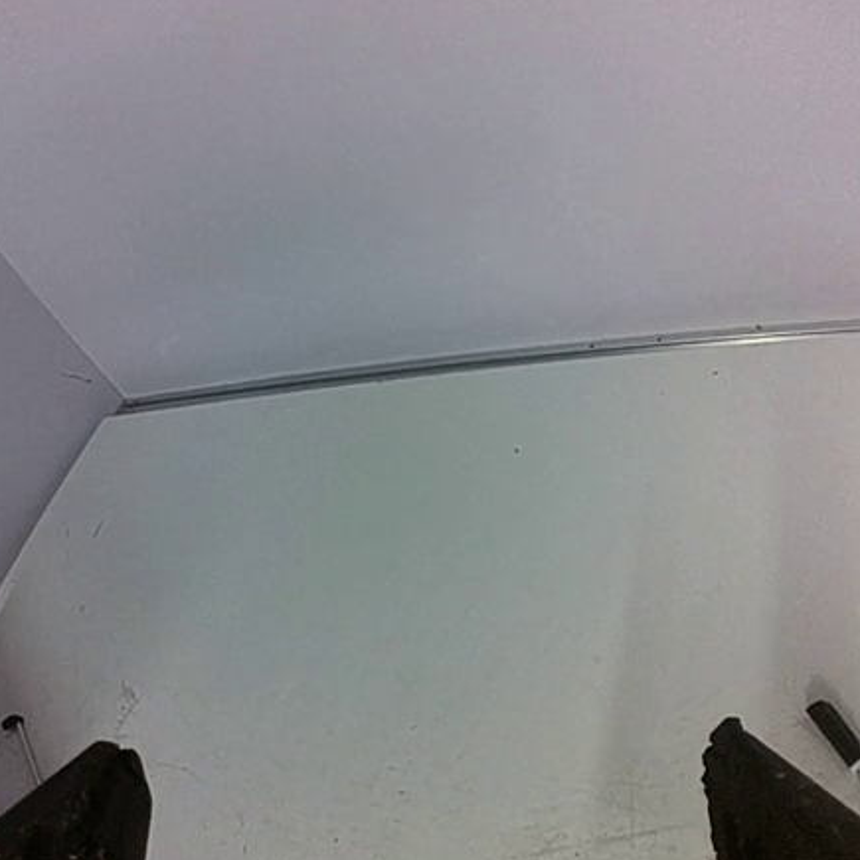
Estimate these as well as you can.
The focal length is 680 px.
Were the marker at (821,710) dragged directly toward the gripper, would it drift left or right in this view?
Left
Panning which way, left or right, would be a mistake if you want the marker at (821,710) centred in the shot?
Left
